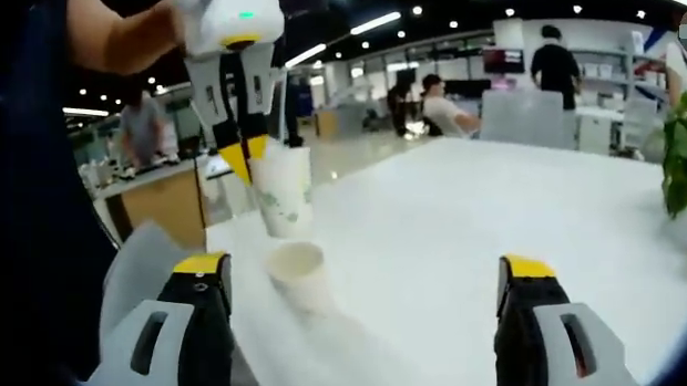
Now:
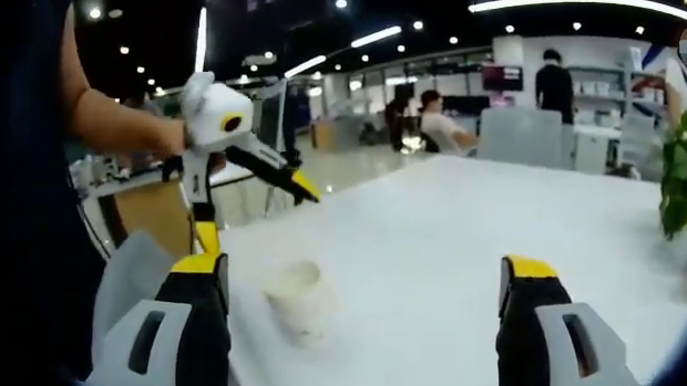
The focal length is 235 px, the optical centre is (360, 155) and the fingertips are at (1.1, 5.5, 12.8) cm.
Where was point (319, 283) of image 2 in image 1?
[323, 266]
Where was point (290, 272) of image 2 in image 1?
[294, 254]
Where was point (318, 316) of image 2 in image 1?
[322, 298]
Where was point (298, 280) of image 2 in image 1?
[302, 262]
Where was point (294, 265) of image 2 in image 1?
[298, 248]
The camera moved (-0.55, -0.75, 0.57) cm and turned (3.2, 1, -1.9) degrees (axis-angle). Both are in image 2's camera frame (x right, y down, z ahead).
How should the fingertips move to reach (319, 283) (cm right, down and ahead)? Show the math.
Match in image 1: (323, 266)
Lens distortion: too large to triangulate
Depth: about 22.8 cm
Right of the camera: about -4.5 cm
Down from the camera: about 14.2 cm
Offset = (right, down, depth) - fingertips = (-4.5, 14.2, 22.8) - (1.1, 5.5, 12.8) = (-5.6, 8.7, 10.0) cm
Between the fingers? no
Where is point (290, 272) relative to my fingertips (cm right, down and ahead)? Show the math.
Match in image 1: (294, 254)
Lens distortion: too large to triangulate
Depth: about 24.6 cm
Right of the camera: about -8.3 cm
Down from the camera: about 14.0 cm
Offset = (right, down, depth) - fingertips = (-8.3, 14.0, 24.6) - (1.1, 5.5, 12.8) = (-9.4, 8.5, 11.8) cm
Between the fingers? no
